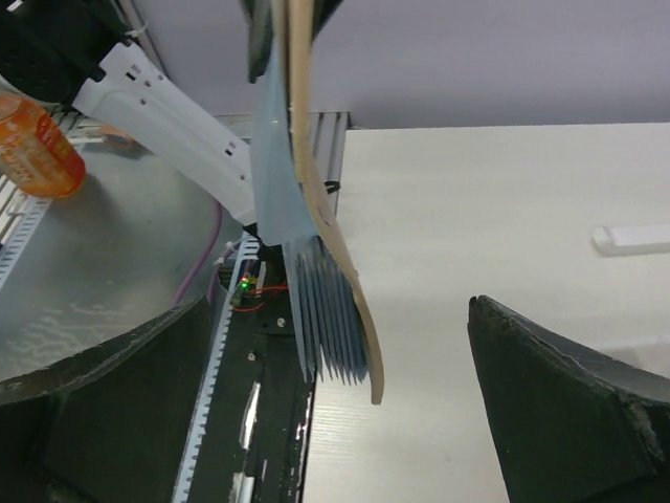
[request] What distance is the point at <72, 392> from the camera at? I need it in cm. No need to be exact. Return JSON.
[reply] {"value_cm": 7}
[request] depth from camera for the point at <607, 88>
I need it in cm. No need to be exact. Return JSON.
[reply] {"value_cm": 68}
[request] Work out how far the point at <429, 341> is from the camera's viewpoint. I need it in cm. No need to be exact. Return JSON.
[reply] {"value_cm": 52}
